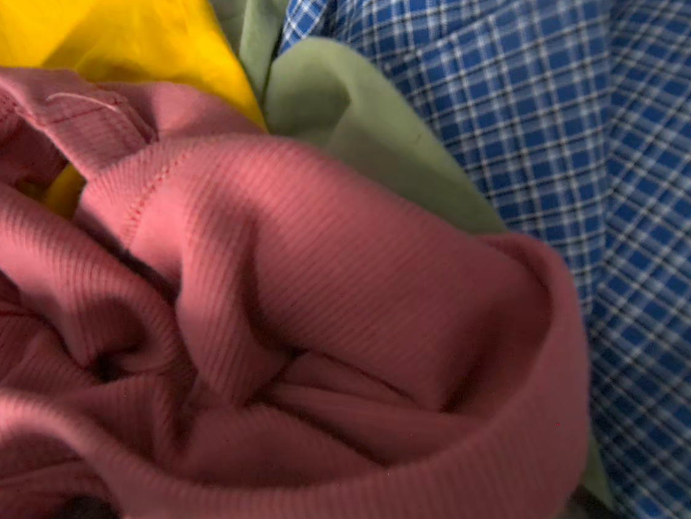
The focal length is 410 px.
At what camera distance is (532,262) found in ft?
0.279

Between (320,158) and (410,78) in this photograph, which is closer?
(320,158)

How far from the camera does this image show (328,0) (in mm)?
120

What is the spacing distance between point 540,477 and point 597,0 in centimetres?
9.6

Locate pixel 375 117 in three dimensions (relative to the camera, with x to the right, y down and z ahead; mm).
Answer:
(7, -30, 95)

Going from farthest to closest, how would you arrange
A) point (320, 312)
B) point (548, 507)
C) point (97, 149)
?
1. point (97, 149)
2. point (320, 312)
3. point (548, 507)

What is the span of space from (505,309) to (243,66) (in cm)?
9.8

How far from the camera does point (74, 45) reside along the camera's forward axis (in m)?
0.159

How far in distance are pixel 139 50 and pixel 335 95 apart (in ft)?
0.264

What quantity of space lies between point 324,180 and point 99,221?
6.2 cm

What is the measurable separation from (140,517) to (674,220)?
126 mm

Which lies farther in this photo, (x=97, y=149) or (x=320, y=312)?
(x=97, y=149)

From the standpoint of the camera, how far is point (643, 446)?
0.100m

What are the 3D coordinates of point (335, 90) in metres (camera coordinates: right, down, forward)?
(-0.003, -0.039, 0.103)

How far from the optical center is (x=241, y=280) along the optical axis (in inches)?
3.38

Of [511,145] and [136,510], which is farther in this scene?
[511,145]

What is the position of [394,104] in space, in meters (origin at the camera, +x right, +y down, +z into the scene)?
(0.011, -0.033, 0.093)

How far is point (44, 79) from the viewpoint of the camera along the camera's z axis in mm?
113

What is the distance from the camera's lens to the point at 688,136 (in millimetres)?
100

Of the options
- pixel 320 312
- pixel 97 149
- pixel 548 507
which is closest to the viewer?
pixel 548 507

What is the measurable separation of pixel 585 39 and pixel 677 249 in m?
0.051

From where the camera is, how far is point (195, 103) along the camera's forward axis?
0.379 ft

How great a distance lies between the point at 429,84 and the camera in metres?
0.106
